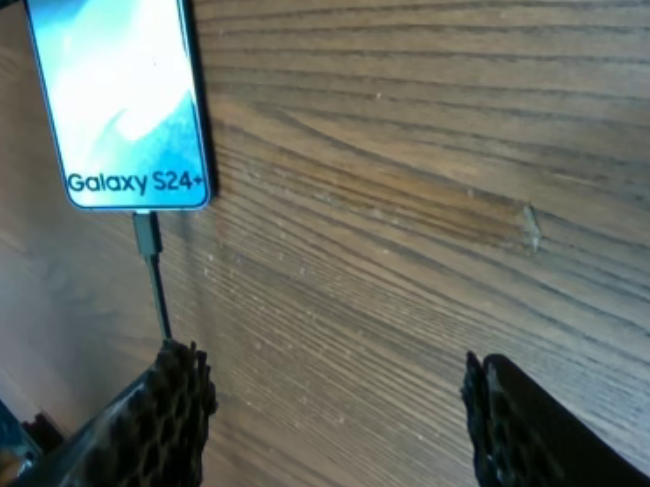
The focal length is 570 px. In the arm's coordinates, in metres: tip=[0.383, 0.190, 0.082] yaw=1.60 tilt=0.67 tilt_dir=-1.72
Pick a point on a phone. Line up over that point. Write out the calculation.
Phone: pixel (107, 7)
Spot straight below the gripper: (546, 217)
Offset right in the picture ~ -0.195 m
Offset up in the picture ~ 0.053 m
Picture right, in the arm's axes = (cos(yaw), sin(yaw)) = (cos(1.60), sin(1.60)) = (-0.029, 1.000)
Picture up, in the arm's axes = (-sin(yaw), cos(yaw)) = (-1.000, -0.029)
Move = offset right * picture right + offset up * picture up = -0.195 * (-0.029, 1.000) + 0.053 * (-1.000, -0.029) = (-0.047, -0.197) m
Target = tip + move = (0.383, 0.190) + (-0.047, -0.197) = (0.336, -0.007) m
Distance to move = sqrt((-0.047)**2 + (-0.197)**2) = 0.203 m
Lined up to begin with (within 0.02 m)? 0.203 >= 0.02, so no
